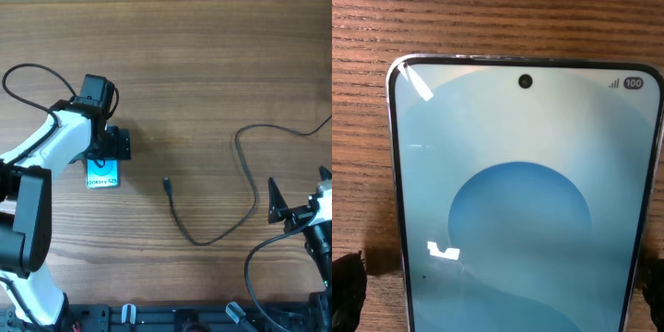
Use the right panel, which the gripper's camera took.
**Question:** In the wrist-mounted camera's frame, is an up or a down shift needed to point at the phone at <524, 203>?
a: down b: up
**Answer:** b: up

